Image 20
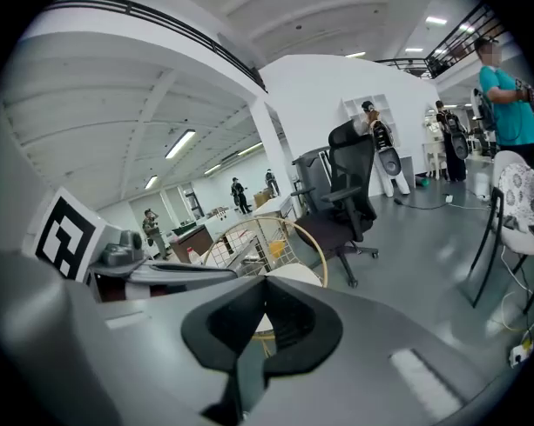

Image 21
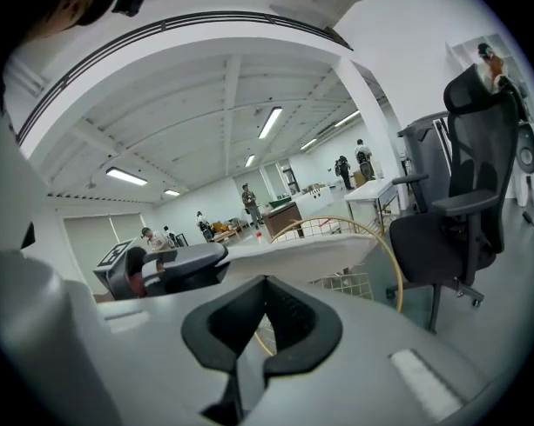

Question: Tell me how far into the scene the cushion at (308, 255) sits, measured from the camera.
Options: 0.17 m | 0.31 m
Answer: 0.17 m

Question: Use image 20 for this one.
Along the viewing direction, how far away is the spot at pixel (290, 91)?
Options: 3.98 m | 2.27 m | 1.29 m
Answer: 2.27 m

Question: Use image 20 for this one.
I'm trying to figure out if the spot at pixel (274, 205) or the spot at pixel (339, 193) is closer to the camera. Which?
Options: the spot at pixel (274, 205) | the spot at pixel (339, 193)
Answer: the spot at pixel (339, 193)

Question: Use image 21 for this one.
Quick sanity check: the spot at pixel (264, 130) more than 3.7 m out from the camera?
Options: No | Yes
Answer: No

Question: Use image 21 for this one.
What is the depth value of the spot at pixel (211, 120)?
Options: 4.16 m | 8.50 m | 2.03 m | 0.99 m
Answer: 2.03 m

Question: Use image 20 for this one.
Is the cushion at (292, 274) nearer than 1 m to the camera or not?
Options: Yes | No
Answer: Yes

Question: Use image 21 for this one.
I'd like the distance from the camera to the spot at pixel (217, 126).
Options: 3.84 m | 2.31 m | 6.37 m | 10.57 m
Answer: 2.31 m

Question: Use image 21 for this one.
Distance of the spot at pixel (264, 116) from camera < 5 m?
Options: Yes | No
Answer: Yes

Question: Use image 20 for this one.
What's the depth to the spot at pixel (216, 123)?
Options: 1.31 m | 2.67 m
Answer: 2.67 m

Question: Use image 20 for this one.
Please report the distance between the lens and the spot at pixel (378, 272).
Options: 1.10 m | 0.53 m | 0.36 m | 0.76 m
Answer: 0.76 m

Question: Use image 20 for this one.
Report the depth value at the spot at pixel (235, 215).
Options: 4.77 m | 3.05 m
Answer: 4.77 m

